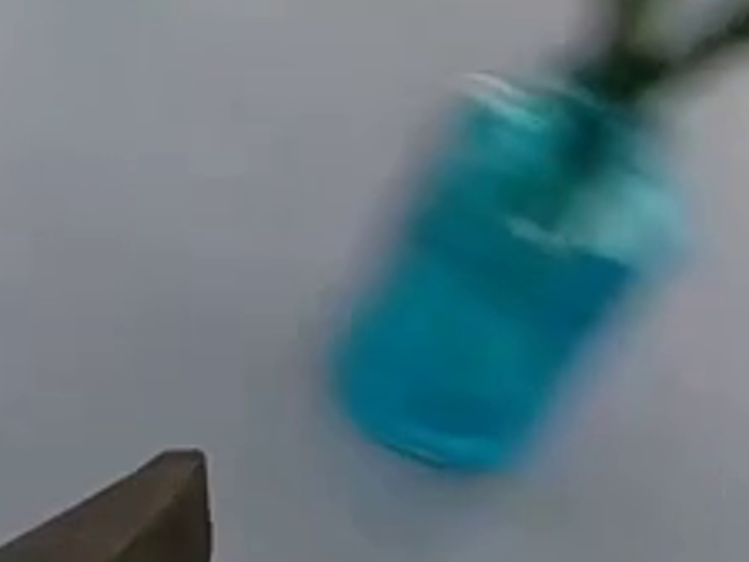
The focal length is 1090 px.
Operator: If the arm reached for the image centre instead of the blue vase, which way would it need to shift to reach the blue vase, right or left?
Robot: right
Operator: Which direction, right or left, would you tug the blue vase to get it nearer the middle of the image?
Robot: left
